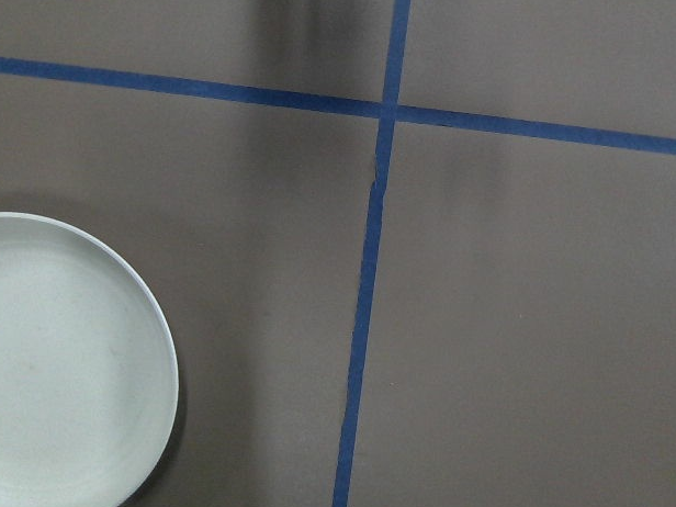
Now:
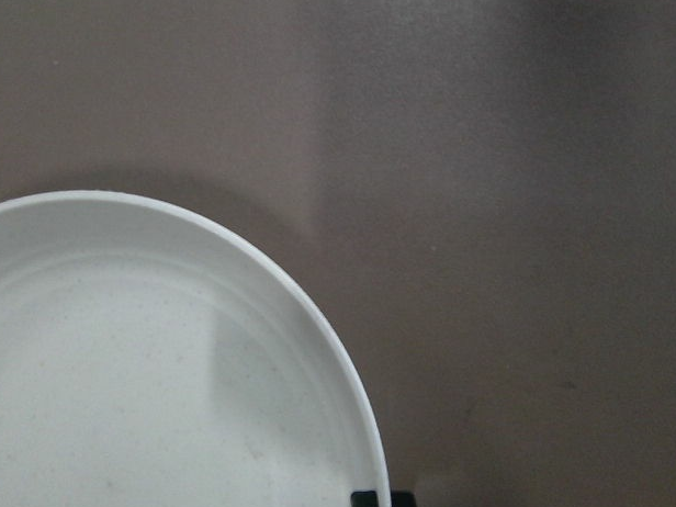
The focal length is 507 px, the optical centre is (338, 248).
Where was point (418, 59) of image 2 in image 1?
[191, 135]
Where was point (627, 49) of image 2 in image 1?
[300, 137]
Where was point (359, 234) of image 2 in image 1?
[159, 231]
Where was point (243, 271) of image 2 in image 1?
[89, 251]
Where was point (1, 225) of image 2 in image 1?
out of view
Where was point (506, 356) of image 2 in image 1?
[237, 296]
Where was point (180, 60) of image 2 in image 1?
[53, 126]
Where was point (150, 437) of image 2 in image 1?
[39, 341]
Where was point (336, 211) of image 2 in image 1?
[146, 217]
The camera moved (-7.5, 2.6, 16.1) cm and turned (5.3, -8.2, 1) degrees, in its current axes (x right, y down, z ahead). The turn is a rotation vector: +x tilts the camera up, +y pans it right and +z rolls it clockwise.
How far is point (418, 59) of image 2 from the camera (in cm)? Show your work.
Match in image 1: (191, 135)
Lens distortion: small
With the camera's turn undone = (191, 135) rotated by (-5.3, 8.2, -1) degrees = (267, 188)
Disparity in x = 267 - 418 = -151 px
Pixels from centre = 267 - 338 = -71 px
Depth = (focal length * move right - pixels from centre * move ahead) / disparity = (507 * (-7.5) - (-71) * 16.1) / (-151) = (-3802.5 - (-1143.1)) / (-151) = -2659.4 / (-151) = 17.6 cm
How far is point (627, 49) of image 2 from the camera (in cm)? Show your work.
Match in image 1: (300, 137)
Lens distortion: small
With the camera's turn undone = (300, 137) rotated by (-5.3, 8.2, -1) degrees = (371, 185)
Disparity in x = 371 - 627 = -256 px
Pixels from centre = 371 - 338 = 33 px
Depth = (focal length * move right - pixels from centre * move ahead) / disparity = (507 * (-7.5) - 33 * 16.1) / (-256) = (-3802.5 - 531.3) / (-256) = -4333.8 / (-256) = 16.9 cm
